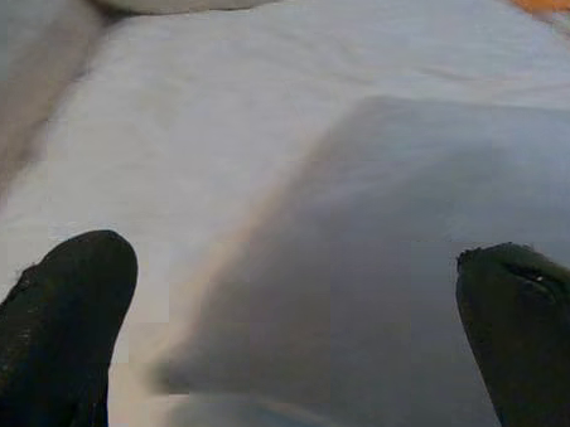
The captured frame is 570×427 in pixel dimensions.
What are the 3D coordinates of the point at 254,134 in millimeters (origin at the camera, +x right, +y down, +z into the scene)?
(-36, -90, 605)

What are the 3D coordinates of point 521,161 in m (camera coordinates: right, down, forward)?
(0.102, -0.022, 0.235)

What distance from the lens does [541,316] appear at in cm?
7.7

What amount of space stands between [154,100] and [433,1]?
0.516 metres

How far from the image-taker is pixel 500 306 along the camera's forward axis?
88mm

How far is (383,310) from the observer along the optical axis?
0.214m

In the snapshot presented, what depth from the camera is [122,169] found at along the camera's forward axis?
1.848 feet

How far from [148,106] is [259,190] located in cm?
26.5

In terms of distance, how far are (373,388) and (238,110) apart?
1.616 feet

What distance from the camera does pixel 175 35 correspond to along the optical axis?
0.891 metres

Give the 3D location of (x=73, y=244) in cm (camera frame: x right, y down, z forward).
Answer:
(-3.7, 0.6, 9.0)

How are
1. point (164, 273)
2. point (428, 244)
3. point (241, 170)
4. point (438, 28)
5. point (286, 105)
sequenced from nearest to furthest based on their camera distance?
1. point (428, 244)
2. point (164, 273)
3. point (241, 170)
4. point (286, 105)
5. point (438, 28)

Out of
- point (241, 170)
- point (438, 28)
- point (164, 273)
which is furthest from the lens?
point (438, 28)

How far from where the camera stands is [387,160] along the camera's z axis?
265 millimetres

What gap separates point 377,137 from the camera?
0.288 m

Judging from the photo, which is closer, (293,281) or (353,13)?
(293,281)

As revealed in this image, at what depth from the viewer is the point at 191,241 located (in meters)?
0.457

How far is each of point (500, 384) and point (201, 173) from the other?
47.9 centimetres

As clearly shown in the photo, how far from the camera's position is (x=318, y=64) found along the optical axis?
0.752m

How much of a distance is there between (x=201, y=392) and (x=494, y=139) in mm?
187

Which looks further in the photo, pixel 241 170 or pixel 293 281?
pixel 241 170

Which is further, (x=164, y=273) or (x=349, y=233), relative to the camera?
(x=164, y=273)

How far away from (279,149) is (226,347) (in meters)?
0.351
